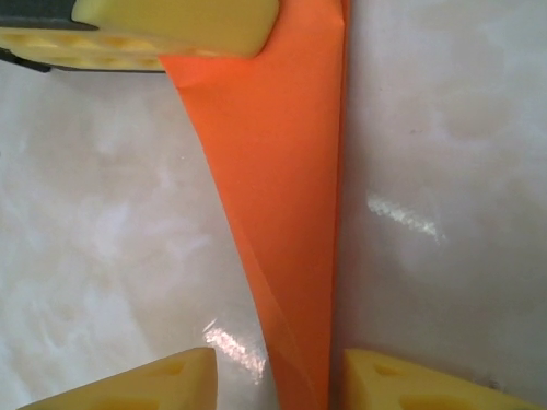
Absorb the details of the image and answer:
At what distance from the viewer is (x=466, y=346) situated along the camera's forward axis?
0.085m

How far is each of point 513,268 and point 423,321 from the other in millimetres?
21

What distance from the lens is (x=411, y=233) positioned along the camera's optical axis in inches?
3.63

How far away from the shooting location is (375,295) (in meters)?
0.094

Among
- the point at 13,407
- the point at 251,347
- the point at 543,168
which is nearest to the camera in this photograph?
the point at 543,168

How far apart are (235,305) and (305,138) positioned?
46 mm

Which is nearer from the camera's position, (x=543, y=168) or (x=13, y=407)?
(x=543, y=168)

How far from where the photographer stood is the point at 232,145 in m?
0.102

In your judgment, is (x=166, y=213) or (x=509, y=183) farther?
(x=166, y=213)

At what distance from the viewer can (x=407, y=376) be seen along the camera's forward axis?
2.94 inches

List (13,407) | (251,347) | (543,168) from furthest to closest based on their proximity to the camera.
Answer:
1. (13,407)
2. (251,347)
3. (543,168)

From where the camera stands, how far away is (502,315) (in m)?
0.083

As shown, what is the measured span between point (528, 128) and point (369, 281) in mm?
45

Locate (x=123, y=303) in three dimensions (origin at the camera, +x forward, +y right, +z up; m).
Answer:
(0.127, -0.044, -0.029)

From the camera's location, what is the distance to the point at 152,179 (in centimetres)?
12.6

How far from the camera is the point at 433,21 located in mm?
94

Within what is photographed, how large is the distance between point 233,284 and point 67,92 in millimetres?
92

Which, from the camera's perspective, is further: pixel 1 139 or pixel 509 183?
pixel 1 139

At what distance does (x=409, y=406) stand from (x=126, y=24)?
78 mm

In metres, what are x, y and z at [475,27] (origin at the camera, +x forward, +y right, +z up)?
(0.090, 0.043, 0.038)

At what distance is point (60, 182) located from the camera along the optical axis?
0.472ft

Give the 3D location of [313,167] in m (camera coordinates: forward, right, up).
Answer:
(0.097, 0.009, 0.008)

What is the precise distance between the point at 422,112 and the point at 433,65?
11mm
